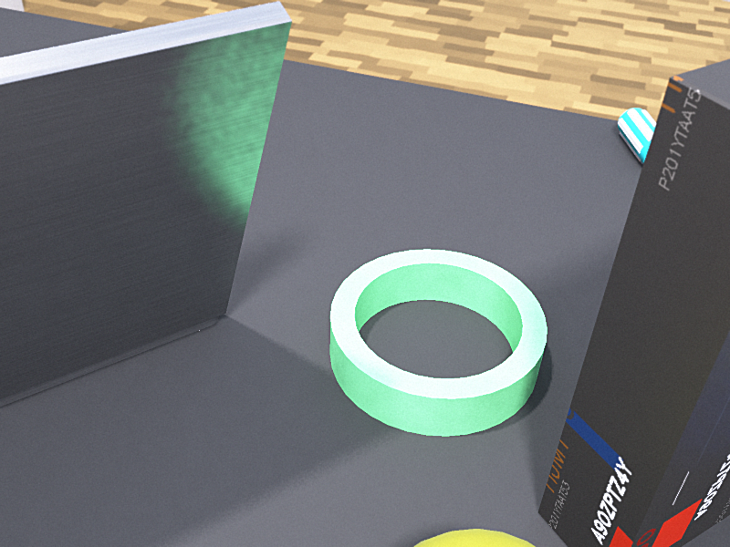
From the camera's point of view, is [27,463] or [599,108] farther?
[599,108]

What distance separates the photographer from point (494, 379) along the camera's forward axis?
334mm

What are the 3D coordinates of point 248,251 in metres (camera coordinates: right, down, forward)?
(-0.063, -0.012, 0.432)

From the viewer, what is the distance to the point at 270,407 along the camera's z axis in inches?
13.78

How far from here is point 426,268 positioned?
394 millimetres

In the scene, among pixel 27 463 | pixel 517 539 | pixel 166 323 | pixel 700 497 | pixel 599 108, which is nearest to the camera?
pixel 517 539

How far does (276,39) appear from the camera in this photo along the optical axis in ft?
0.754

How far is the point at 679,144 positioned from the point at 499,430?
0.178 m

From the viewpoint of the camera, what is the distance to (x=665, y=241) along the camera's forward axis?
212 mm

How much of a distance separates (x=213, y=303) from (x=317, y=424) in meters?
0.074

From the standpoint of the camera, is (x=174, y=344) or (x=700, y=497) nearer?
(x=700, y=497)

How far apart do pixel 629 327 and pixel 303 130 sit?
1.109ft

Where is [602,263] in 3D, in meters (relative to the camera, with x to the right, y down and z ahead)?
(0.129, -0.005, 0.434)

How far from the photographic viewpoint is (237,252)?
1.096ft

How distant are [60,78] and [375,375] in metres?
0.181

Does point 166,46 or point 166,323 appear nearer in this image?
point 166,46

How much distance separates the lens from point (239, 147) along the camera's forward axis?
267 millimetres

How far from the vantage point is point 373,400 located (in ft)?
1.118

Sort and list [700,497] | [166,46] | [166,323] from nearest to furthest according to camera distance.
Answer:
[166,46] < [700,497] < [166,323]

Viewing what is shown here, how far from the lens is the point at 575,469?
0.282m

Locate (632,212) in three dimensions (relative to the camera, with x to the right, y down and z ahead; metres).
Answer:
(0.073, -0.017, 0.219)

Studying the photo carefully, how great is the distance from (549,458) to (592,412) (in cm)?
7.8

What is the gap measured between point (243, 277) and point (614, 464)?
0.220 metres
